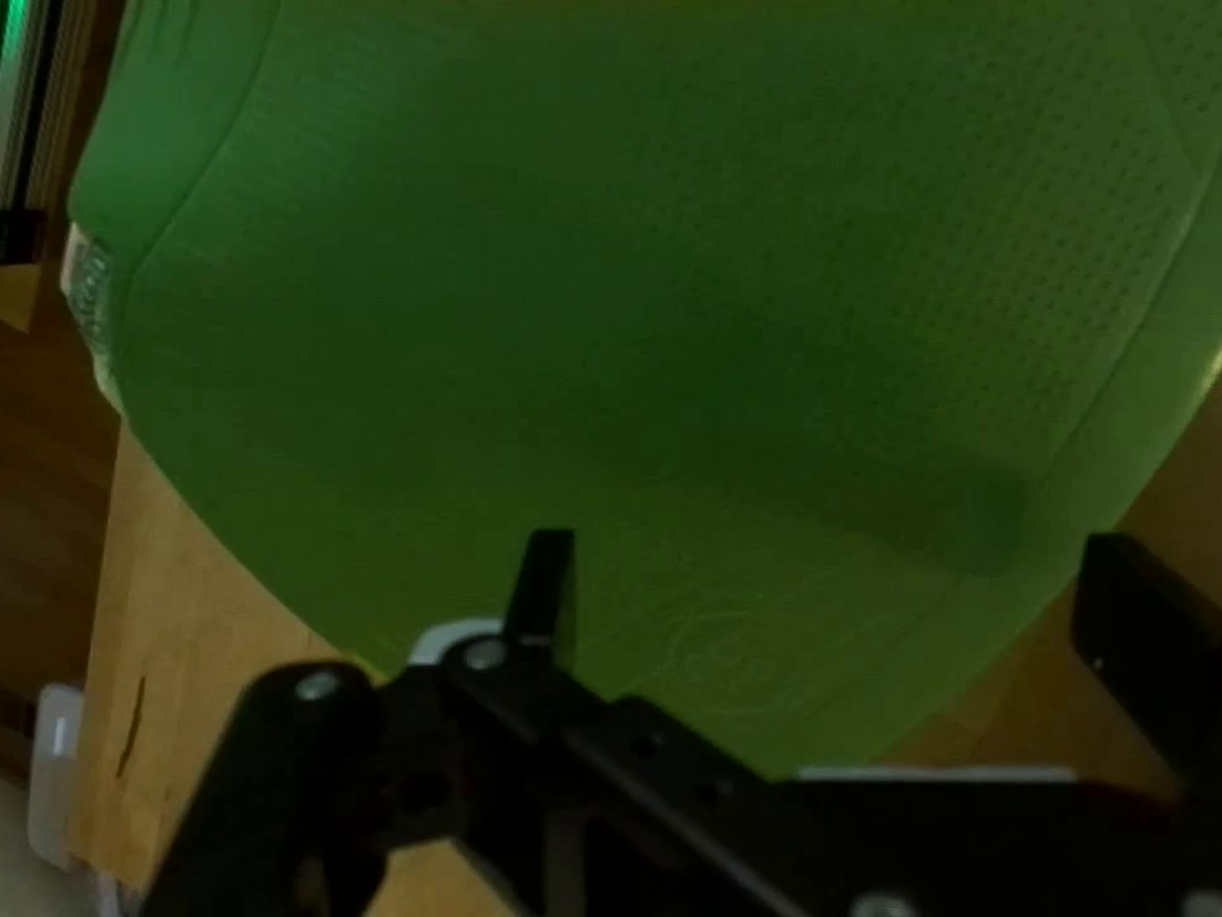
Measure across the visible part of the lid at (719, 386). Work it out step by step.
Actual size ≈ 21.7 cm
Opposite edges: (101, 386), (1207, 386)
Size in the image = 1207 − 101 = 1106 px
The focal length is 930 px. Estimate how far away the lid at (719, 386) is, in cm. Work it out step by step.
Depth = focal length × actual size ÷ size in the image = 930 × 21.7 ÷ 1106 = 18.2 cm
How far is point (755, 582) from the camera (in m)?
0.183
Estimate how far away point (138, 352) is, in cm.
19.5
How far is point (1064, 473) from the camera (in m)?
0.167
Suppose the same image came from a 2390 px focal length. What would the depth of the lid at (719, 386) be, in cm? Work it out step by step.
Depth = focal length × actual size ÷ size in the image = 2390 × 21.7 ÷ 1106 = 46.9 cm
